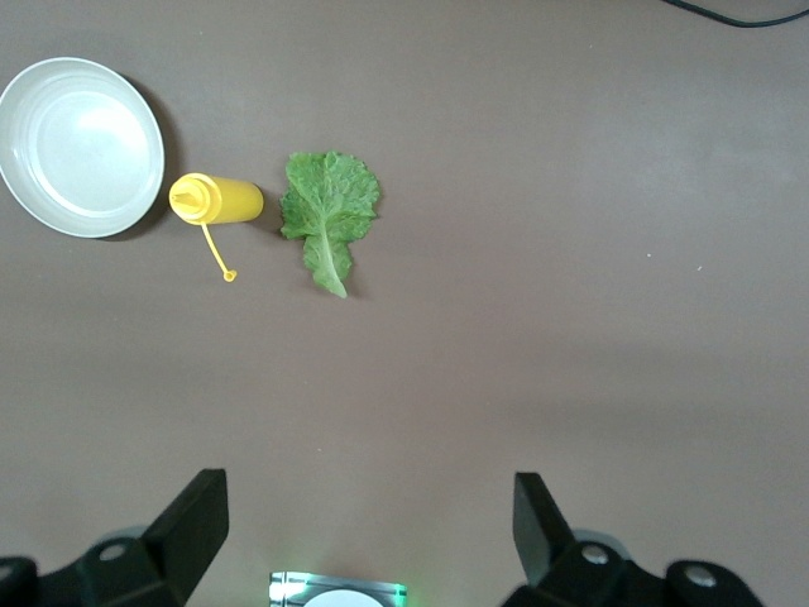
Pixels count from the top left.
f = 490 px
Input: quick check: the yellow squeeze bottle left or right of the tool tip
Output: Left
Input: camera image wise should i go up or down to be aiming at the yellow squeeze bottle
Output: Up
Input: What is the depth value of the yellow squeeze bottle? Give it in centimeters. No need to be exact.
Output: 45 cm
